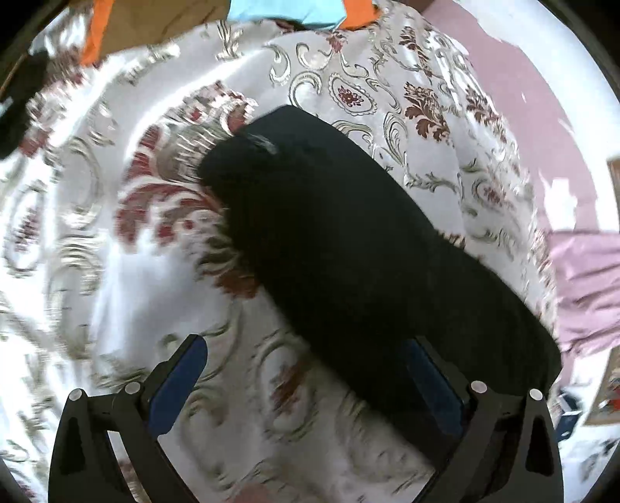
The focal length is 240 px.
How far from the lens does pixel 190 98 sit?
0.422 feet

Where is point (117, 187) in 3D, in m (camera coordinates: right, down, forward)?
(-0.117, -0.050, 0.107)

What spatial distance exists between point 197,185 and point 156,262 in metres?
0.055

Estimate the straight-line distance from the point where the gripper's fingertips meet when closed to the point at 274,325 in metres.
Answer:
0.028

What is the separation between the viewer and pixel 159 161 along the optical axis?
0.399ft

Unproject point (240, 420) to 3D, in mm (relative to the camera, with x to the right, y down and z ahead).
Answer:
(-42, 96, 125)

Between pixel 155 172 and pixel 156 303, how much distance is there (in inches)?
3.23

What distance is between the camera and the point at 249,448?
4.71 inches

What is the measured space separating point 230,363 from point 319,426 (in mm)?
73

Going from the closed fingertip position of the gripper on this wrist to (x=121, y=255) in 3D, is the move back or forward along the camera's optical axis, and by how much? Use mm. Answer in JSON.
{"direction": "back", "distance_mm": 23}

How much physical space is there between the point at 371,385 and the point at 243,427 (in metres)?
0.089

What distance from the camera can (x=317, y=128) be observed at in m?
0.169

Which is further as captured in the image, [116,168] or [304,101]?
[304,101]

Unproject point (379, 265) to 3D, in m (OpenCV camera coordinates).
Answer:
(0.046, -0.002, 0.147)

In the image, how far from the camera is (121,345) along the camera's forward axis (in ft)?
0.340

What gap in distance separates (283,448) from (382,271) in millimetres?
135

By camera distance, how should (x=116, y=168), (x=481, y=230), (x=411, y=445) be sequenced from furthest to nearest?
1. (x=481, y=230)
2. (x=411, y=445)
3. (x=116, y=168)

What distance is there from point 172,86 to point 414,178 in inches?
10.25

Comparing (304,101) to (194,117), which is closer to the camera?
(194,117)

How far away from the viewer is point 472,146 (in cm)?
35.9

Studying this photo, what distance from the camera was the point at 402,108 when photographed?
0.264 metres

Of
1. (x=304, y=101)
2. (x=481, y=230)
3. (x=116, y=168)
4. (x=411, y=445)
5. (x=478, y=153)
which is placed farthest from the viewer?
(x=478, y=153)

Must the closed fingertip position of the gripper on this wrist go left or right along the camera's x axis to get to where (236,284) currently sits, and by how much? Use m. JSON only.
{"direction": "left", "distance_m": 0.044}

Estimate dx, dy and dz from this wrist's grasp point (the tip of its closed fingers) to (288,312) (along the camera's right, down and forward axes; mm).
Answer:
(-12, -6, 26)

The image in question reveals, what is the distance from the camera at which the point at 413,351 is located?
99 millimetres

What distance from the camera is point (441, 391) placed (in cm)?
7.2
